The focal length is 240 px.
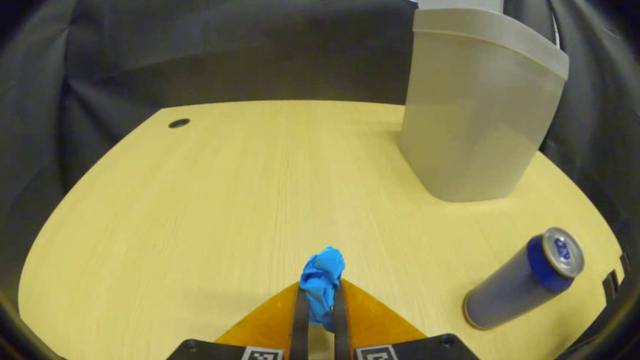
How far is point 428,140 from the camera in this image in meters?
0.323

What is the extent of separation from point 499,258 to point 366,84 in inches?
24.92

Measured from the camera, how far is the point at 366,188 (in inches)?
13.29

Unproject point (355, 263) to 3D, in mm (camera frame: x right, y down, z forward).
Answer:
(38, 98, 230)

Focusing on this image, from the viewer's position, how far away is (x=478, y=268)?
216 mm

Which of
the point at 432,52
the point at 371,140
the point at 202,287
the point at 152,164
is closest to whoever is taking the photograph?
the point at 202,287

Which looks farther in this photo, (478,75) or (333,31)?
(333,31)

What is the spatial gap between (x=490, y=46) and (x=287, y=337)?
326 millimetres

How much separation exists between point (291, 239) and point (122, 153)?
0.467 metres

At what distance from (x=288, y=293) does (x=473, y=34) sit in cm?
32.2

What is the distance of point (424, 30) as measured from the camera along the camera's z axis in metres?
0.257

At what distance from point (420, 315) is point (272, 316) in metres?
0.160

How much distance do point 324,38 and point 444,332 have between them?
743 millimetres

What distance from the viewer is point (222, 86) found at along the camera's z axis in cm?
63.4

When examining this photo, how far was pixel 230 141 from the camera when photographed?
17.62 inches

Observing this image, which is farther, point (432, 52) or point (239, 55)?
point (239, 55)

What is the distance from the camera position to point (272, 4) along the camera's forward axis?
0.472 meters

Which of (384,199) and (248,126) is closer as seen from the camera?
(384,199)

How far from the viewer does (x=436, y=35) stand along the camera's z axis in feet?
0.760

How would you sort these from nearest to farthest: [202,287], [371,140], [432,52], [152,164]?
[202,287], [432,52], [152,164], [371,140]

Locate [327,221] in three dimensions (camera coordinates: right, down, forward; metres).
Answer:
(0.009, 0.057, 0.280)

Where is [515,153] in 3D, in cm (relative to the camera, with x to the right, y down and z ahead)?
(28.9, -4.5, 26.2)

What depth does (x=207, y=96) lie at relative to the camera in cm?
65.1
